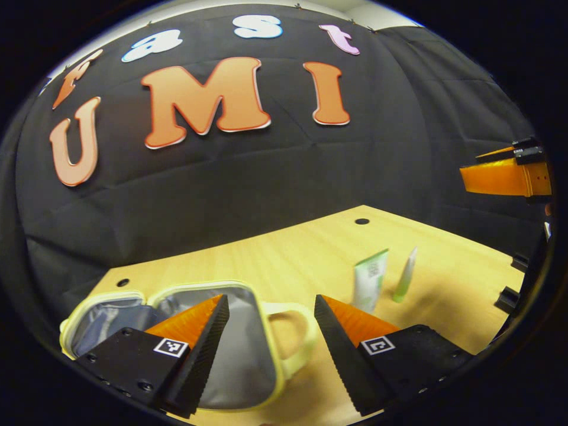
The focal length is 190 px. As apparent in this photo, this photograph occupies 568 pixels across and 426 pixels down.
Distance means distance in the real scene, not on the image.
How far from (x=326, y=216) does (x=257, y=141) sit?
41.4 cm

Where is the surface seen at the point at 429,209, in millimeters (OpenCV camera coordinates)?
(908, -30, 910)

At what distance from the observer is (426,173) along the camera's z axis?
0.803 meters

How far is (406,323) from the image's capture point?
219 mm

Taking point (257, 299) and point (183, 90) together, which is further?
point (183, 90)

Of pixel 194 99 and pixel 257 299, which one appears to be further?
pixel 194 99

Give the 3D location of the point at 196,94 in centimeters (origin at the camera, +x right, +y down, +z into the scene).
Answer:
(-25.1, -40.2, 40.6)

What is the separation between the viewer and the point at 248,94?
1.513 ft

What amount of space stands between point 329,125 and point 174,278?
2.500ft

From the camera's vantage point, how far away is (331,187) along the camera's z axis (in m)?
0.682

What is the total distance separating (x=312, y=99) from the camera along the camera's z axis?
0.525m

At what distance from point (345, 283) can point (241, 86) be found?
0.674 meters

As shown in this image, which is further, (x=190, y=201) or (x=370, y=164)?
(x=370, y=164)

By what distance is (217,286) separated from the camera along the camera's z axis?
322mm

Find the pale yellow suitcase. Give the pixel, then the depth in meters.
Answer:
(247, 355), 0.204 meters

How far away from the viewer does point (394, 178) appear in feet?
2.476

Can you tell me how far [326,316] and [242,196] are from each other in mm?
529

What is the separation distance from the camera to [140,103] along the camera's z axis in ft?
1.131
